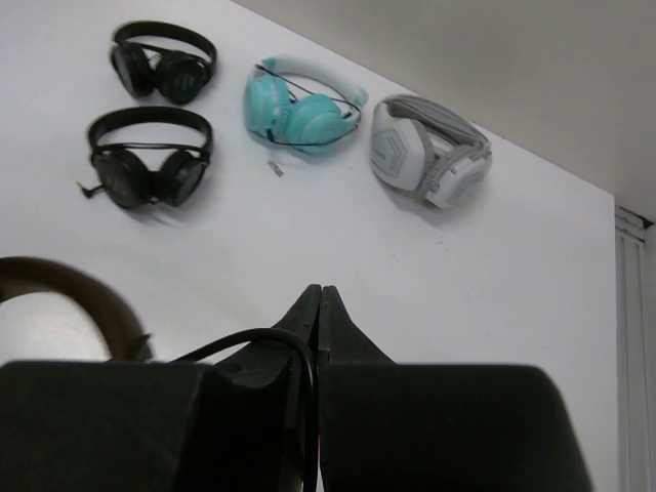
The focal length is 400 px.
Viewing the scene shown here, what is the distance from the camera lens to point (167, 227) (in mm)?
485

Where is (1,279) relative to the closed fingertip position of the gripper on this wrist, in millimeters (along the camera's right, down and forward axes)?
(-160, -1, 47)

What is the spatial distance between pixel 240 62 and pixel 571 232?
0.621 m

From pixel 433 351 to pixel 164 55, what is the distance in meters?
0.527

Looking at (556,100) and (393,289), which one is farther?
(556,100)

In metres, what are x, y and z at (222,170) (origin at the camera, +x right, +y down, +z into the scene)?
(-0.155, -0.099, 0.547)

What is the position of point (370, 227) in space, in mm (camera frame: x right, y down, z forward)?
(47, -22, 565)

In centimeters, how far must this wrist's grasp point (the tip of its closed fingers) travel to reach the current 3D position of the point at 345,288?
35.9

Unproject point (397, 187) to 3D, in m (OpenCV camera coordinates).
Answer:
(0.084, -0.079, 0.565)

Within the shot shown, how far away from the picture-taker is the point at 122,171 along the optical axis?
0.438 meters

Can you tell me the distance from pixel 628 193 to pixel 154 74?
82.5 centimetres

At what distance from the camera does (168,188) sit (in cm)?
45.6

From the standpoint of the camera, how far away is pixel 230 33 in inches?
27.30

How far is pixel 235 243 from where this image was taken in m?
0.498

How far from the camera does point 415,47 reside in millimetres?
680

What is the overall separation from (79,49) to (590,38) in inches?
29.32

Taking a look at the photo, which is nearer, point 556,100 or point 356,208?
point 356,208

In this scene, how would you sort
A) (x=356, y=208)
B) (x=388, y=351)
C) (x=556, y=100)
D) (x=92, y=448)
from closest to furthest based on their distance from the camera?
1. (x=92, y=448)
2. (x=388, y=351)
3. (x=356, y=208)
4. (x=556, y=100)

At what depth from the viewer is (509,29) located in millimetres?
602

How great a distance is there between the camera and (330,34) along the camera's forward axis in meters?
0.720

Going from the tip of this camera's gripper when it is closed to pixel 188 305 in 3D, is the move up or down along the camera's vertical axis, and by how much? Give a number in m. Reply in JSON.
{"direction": "down", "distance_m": 0.051}

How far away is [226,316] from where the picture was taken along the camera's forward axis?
450 millimetres

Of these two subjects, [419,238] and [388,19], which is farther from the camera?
[388,19]

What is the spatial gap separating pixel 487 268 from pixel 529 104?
30.9 centimetres

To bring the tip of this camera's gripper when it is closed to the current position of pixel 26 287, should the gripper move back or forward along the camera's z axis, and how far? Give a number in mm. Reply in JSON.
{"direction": "forward", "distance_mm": 47}

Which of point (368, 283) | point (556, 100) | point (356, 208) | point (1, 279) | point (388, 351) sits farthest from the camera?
point (556, 100)

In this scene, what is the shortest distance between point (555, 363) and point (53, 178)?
26.60 inches
